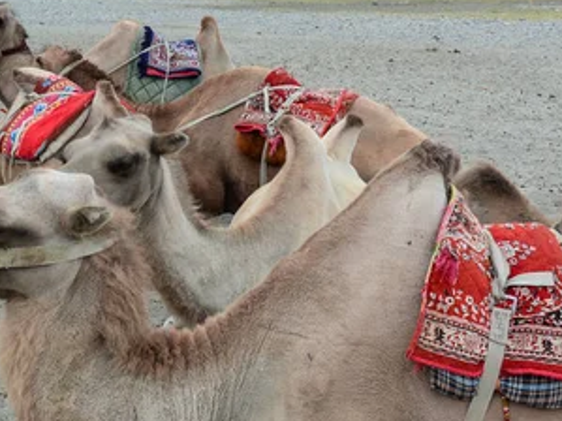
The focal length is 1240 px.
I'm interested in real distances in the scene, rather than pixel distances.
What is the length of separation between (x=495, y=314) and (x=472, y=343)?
0.15m

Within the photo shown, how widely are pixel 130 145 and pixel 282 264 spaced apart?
128cm

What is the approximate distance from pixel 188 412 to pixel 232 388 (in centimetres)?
16

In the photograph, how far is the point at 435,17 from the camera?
2573cm

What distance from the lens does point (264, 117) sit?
753cm

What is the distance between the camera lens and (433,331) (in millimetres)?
4029

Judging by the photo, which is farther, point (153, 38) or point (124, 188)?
point (153, 38)

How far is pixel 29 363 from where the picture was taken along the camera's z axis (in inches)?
156

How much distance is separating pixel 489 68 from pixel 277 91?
972 cm

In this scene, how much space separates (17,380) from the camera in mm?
3969

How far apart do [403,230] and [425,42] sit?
16.3 m

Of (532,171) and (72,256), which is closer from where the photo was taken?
(72,256)

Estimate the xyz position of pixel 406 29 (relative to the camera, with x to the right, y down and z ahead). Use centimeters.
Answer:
(229, -330, 2274)

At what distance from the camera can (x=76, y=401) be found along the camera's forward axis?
3.95m

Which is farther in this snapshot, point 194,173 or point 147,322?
point 194,173

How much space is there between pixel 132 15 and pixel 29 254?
867 inches

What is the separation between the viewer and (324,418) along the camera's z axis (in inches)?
155

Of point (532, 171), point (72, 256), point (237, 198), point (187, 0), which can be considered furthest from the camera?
point (187, 0)

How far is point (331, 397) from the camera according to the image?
395cm

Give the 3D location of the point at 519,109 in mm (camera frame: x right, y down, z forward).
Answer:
(2594, -1094, 13653)

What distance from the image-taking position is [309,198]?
19.0 ft

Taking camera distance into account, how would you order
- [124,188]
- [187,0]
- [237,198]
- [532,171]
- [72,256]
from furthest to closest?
[187,0] → [532,171] → [237,198] → [124,188] → [72,256]

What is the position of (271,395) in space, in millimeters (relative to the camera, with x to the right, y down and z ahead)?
(-31, 598, 4020)
